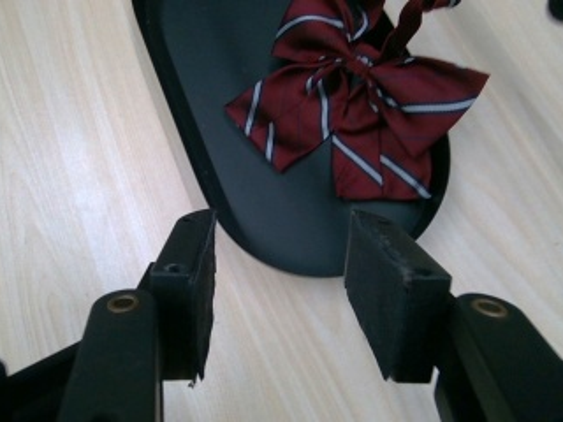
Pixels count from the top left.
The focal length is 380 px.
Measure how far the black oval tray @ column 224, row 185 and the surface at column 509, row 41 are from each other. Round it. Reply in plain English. The black oval tray @ column 224, row 185 and the surface at column 509, row 41 are 23 centimetres apart.
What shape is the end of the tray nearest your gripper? The near end of the tray is rounded.
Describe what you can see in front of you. A dark red bow with pale stripes rests on a black tray with rounded corners. The tray sits on a light wood-grain surface, and the two black fingers of the gripper are open in the foreground.
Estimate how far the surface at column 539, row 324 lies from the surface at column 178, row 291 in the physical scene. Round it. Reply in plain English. The distance from the surface at column 178, row 291 to the surface at column 539, row 324 is 26 centimetres.
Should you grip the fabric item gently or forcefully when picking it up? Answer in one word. Gently
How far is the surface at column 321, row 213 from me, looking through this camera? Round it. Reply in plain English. The surface at column 321, row 213 sits 26 centimetres from the camera.
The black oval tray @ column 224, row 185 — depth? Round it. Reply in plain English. The camera sees the black oval tray @ column 224, row 185 at a depth of 26 centimetres.
